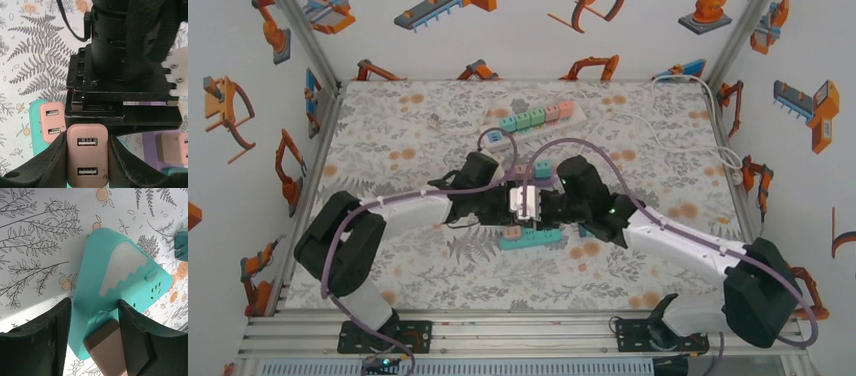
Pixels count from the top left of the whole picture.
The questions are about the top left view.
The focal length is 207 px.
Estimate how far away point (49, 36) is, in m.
0.294
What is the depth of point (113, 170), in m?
0.081
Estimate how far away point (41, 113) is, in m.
0.200
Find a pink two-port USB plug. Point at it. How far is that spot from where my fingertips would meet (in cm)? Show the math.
Where the fingertips would meet: pixel (88, 138), depth ≈ 14.9 cm
Pink two-port USB plug: pixel (87, 154), depth ≈ 12.2 cm
Forward = object depth - fingertip depth = 12.2 - 14.9 = -2.7 cm
Right of the fingertips ≈ 0.0 cm
Down from the fingertips ≈ 0.6 cm
Straight-line distance = sqrt(forward^2 + right^2 + down^2) = sqrt((-2.7)^2 + 0.0^2 + 0.6^2) = 2.8 cm
